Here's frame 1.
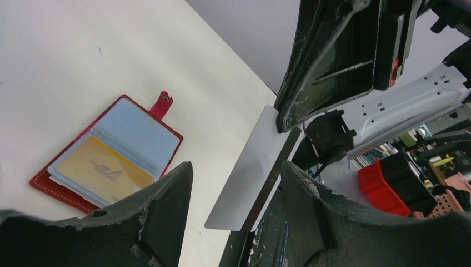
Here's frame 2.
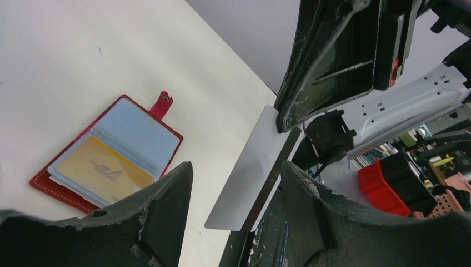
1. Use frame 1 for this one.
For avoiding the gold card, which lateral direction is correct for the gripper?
right
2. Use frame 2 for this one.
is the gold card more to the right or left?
left
